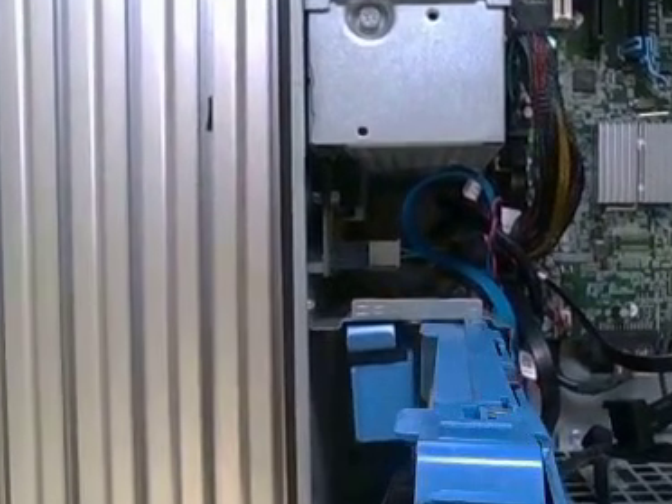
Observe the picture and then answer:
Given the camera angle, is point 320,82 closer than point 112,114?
Yes

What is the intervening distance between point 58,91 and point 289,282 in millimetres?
241

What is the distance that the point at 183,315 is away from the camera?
0.404m

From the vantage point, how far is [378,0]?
0.228m

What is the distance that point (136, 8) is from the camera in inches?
15.96

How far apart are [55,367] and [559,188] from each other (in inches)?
11.39

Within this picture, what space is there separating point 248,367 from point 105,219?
0.370 ft

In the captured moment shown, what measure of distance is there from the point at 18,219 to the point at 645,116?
0.341 meters

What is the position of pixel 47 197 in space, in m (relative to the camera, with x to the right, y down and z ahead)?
(-0.157, -0.029, 0.410)

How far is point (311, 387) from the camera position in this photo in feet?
0.833

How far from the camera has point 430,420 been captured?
0.450 feet

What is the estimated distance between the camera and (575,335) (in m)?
0.359

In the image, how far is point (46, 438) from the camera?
412 millimetres

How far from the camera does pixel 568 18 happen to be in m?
0.350

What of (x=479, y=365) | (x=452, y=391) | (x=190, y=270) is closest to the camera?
(x=452, y=391)

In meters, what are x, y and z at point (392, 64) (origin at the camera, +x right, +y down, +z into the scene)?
(0.018, -0.059, 0.228)

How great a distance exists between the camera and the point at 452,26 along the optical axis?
226 millimetres

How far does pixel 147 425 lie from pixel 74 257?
101 millimetres

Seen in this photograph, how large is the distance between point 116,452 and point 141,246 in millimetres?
116

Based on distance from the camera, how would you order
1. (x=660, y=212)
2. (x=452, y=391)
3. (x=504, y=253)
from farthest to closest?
(x=660, y=212) → (x=504, y=253) → (x=452, y=391)

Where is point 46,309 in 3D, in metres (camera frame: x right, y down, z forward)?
(-0.159, 0.032, 0.411)

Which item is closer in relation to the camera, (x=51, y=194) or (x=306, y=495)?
(x=306, y=495)

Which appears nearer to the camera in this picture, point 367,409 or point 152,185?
point 367,409
